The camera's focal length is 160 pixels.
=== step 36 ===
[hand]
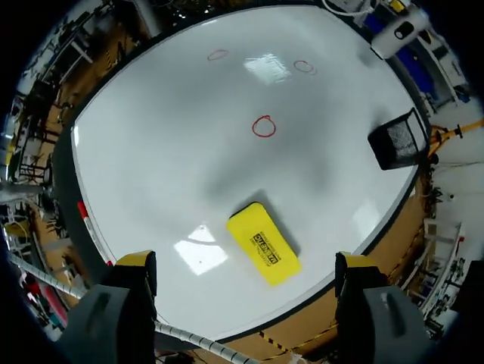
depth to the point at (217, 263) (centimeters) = 20.0
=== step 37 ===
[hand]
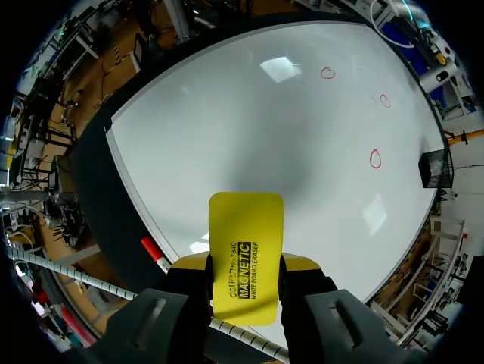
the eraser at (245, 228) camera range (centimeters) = 8.9
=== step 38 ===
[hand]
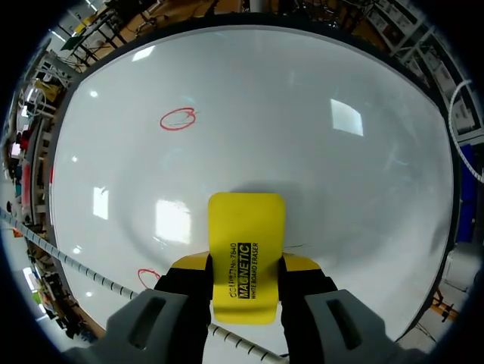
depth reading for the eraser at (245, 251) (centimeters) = 9.1
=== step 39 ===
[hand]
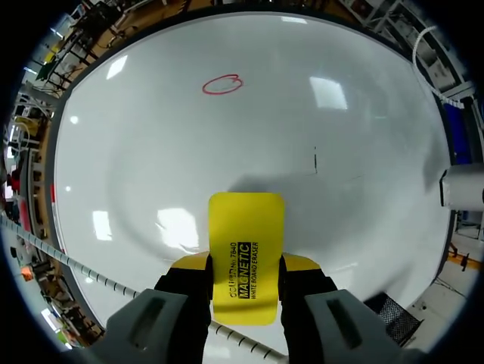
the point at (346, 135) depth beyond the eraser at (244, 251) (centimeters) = 3.8
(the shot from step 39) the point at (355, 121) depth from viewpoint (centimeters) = 12.8
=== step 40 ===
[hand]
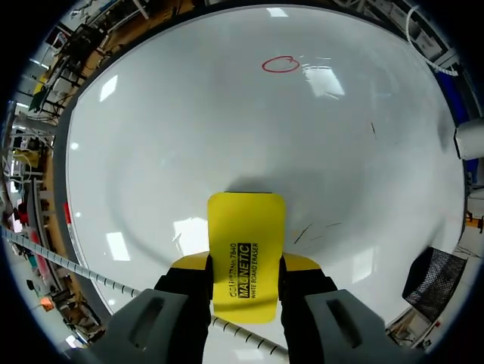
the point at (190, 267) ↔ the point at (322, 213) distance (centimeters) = 10.6
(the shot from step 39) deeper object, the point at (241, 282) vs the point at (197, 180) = point at (197, 180)
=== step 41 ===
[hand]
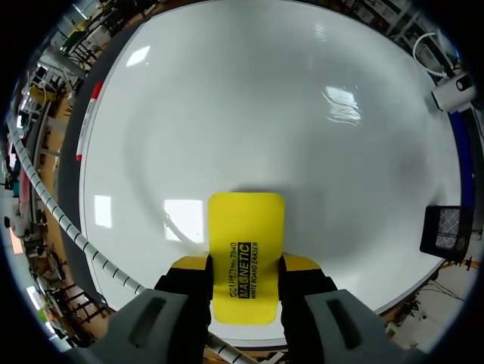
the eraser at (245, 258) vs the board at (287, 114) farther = board
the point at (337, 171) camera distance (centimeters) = 12.7
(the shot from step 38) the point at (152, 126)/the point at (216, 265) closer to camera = point at (216, 265)
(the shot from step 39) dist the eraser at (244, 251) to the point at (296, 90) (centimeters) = 14.5
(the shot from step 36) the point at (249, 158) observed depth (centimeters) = 20.8
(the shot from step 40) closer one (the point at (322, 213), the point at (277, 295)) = point at (277, 295)
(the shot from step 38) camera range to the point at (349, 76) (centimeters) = 12.3
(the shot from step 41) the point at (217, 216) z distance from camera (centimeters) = 9.4
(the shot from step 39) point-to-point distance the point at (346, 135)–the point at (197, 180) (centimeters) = 14.7
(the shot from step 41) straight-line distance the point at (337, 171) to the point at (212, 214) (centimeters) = 11.2
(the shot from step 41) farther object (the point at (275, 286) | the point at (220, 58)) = point at (220, 58)
